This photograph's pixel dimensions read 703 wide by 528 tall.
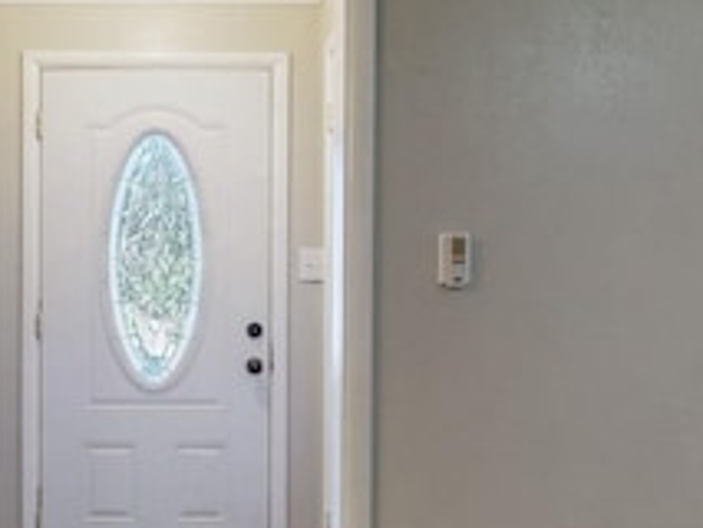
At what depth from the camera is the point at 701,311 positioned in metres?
2.41

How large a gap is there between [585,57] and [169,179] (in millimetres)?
1871

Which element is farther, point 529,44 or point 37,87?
point 37,87

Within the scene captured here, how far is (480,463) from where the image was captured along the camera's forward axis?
2310 mm

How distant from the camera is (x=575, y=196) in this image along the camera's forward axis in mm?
2359

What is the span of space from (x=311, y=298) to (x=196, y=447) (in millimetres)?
717

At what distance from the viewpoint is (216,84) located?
3.78 m

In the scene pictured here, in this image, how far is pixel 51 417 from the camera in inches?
146

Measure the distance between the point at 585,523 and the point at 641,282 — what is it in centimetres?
55

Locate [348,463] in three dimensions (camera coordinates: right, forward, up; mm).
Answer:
(-17, 2257, -441)

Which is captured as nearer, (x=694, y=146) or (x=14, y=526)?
(x=694, y=146)

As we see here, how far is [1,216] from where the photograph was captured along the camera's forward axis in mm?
3667

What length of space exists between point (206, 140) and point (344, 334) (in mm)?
1701

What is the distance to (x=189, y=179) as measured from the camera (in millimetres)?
3791

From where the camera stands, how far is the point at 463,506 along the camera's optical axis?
2303 millimetres

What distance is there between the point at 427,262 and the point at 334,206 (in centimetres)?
74

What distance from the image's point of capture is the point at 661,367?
7.84 ft

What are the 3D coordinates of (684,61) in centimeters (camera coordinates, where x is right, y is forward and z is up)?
(72, 241, 45)

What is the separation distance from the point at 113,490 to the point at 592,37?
2.41m

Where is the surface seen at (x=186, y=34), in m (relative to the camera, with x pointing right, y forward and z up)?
(-0.63, 3.76, 0.86)
